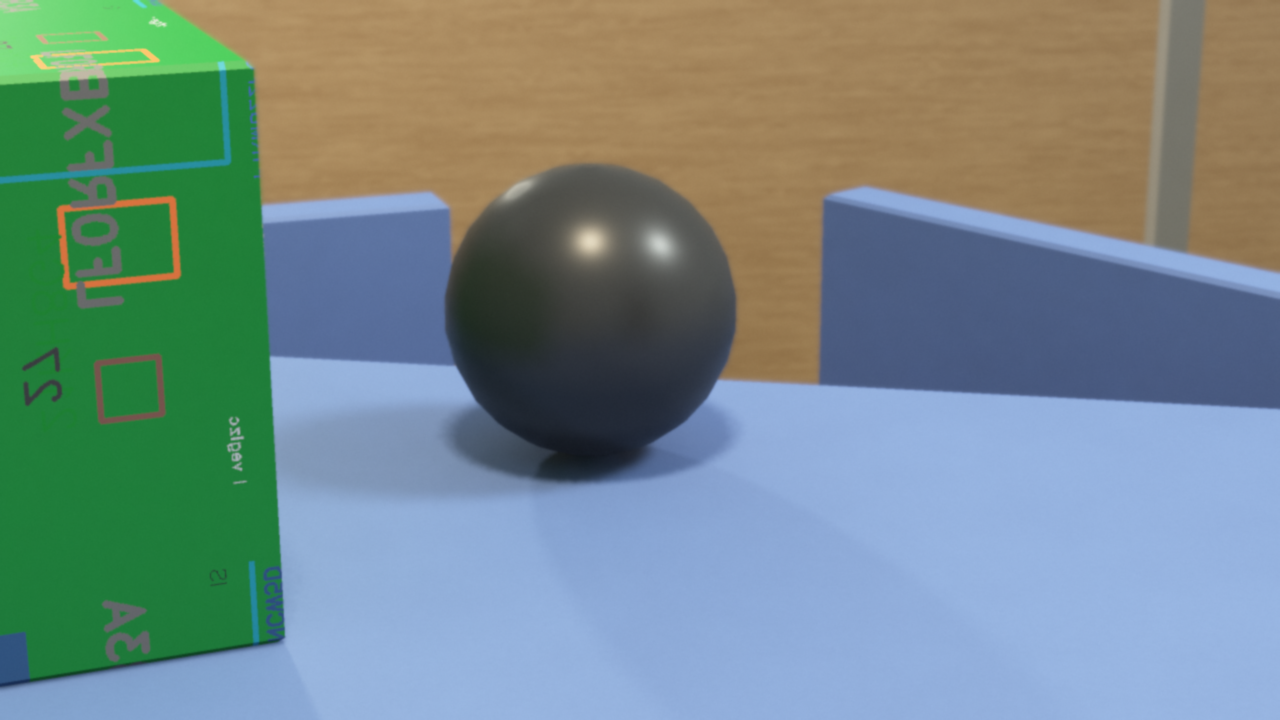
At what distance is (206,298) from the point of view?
0.244m

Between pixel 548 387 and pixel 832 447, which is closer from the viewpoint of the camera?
pixel 548 387

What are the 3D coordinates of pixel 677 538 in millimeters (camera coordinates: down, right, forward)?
(24, 5, 291)

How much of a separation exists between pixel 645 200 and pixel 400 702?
92 mm

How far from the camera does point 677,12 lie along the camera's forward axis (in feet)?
14.073

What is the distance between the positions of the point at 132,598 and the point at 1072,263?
246 millimetres

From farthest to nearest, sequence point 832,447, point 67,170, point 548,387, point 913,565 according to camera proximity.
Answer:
point 832,447 → point 548,387 → point 913,565 → point 67,170

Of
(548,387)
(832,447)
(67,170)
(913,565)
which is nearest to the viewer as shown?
(67,170)

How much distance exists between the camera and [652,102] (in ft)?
14.220

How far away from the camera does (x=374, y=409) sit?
34.4cm

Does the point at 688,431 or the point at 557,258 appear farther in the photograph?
the point at 688,431

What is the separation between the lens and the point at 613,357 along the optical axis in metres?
0.300

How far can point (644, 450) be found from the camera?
12.80 inches

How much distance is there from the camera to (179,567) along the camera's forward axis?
0.825 feet

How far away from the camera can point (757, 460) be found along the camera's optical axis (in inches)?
12.62

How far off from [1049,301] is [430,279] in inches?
5.36

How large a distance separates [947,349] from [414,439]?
0.175m

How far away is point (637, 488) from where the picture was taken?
30.9 centimetres

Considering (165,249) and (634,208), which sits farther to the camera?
(634,208)

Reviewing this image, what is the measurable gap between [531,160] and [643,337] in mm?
4058

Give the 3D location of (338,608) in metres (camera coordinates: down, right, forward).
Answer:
(0.031, -0.037, 0.269)

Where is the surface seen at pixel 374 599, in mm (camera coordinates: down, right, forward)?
(30, -33, 272)
